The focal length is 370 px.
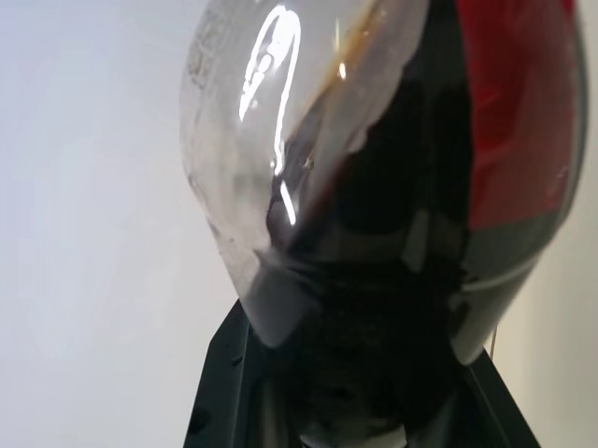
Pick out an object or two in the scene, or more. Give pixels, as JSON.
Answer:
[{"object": "red label", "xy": [518, 113]}]

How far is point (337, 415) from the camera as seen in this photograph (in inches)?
2.80

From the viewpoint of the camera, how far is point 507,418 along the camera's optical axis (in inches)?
2.52

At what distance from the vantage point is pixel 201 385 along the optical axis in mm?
65

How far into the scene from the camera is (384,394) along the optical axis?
0.068 meters

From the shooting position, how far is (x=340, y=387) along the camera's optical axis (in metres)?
0.067

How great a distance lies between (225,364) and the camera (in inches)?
2.68

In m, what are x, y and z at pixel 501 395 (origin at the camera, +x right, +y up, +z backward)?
(0.038, -0.032, -0.068)

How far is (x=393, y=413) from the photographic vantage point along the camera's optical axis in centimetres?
7.0

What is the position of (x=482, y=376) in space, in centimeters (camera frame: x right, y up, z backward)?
(3.6, -3.0, -7.2)

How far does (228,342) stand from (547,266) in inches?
8.30

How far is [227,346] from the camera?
0.071 metres
